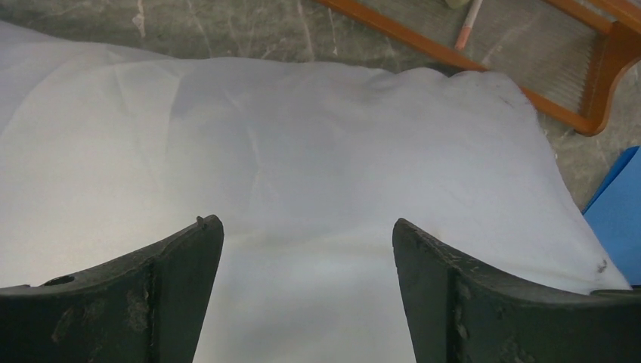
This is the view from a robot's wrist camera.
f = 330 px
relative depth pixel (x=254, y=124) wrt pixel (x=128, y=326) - 15.5 centimetres
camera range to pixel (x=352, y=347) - 23.6 centimetres
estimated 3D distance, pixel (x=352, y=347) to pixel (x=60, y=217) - 20.4 centimetres
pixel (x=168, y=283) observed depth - 9.5 centimetres
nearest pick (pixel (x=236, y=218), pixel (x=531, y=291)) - Pixel (x=531, y=291)
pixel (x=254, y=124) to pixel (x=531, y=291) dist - 19.7 centimetres
